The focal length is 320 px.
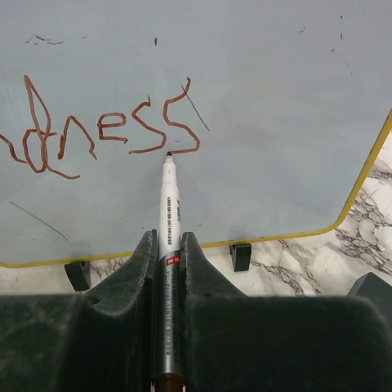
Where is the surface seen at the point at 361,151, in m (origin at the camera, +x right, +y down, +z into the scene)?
(0.106, -0.028, 0.206)

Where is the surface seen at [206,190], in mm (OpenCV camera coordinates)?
(7, -4, 222)

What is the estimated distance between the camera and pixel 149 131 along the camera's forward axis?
179 millimetres

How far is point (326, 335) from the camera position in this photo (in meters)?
0.032

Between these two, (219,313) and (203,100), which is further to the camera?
(203,100)

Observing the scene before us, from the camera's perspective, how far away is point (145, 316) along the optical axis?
7.9cm

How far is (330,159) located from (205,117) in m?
0.090

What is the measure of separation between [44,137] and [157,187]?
7.5 centimetres

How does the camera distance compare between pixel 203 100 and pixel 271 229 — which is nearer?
pixel 203 100

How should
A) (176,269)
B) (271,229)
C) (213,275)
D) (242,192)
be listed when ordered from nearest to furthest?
1. (213,275)
2. (176,269)
3. (242,192)
4. (271,229)

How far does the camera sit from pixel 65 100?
0.158 meters

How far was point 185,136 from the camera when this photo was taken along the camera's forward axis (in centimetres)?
18.4

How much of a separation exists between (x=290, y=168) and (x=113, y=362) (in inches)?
7.15

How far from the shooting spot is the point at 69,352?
0.039 meters

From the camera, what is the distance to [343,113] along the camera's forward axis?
7.19 inches

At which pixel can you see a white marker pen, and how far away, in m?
(170, 204), 0.154 m

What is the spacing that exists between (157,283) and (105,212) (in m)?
0.136

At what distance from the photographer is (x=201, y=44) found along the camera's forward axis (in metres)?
0.145
